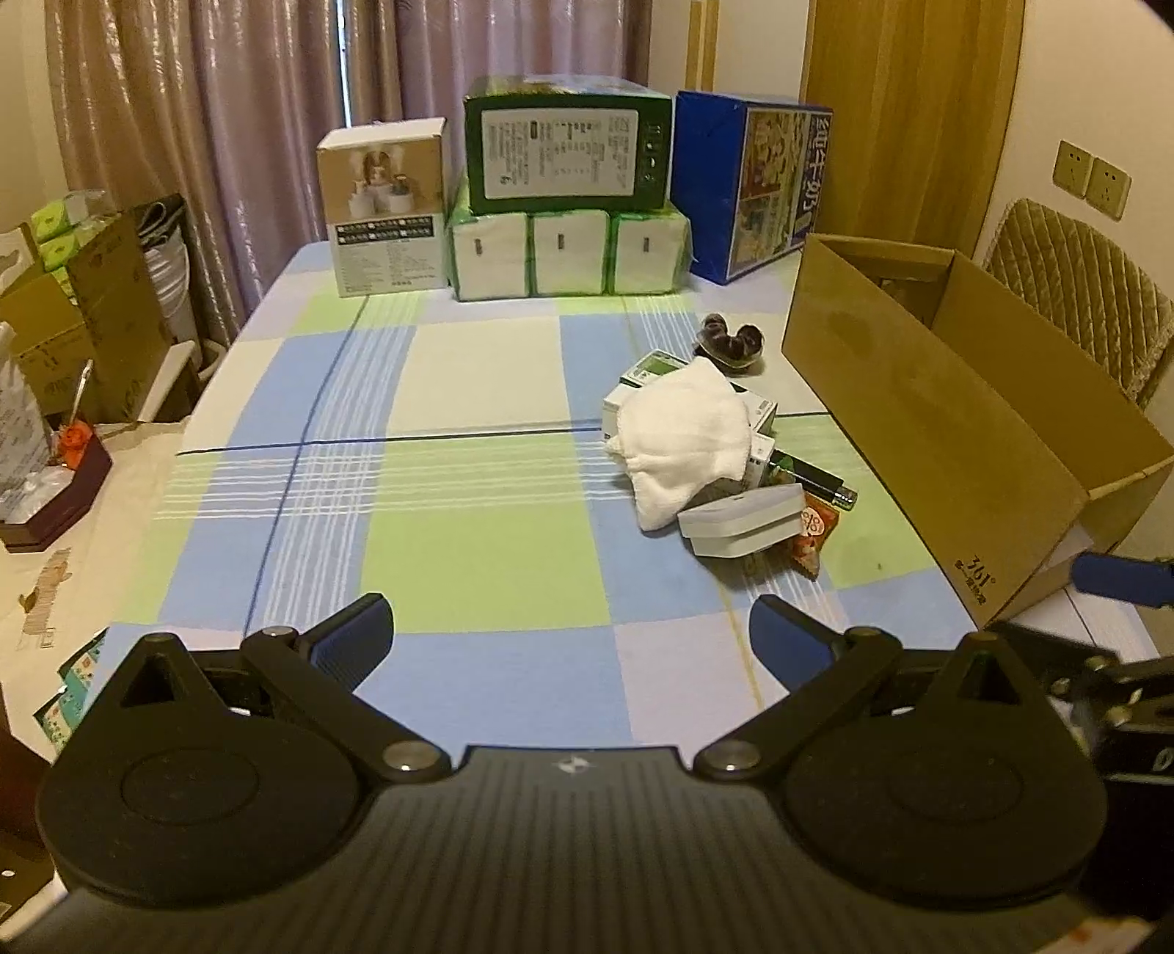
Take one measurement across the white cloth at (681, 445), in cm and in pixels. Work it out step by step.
Real size ≈ 7.8 cm
Edges: (643, 386), (707, 485)
Apparent size = √((707 − 643)² + (485 − 386)²) = 118 px
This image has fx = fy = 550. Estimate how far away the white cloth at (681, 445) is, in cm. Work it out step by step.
Depth = focal length × real size ÷ apparent size = 550 × 7.8 ÷ 118 = 36.4 cm
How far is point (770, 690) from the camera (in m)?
0.269
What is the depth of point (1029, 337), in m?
0.387
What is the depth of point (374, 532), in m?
0.346
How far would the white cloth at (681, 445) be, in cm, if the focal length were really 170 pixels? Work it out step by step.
Depth = focal length × real size ÷ apparent size = 170 × 7.8 ÷ 118 = 11.2 cm
